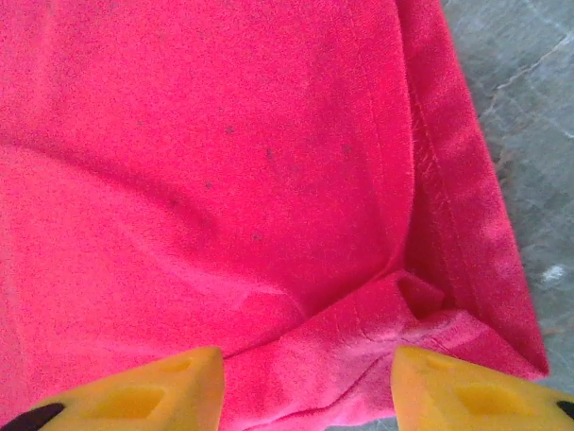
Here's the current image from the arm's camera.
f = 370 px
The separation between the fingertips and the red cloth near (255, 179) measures 2.6 in.
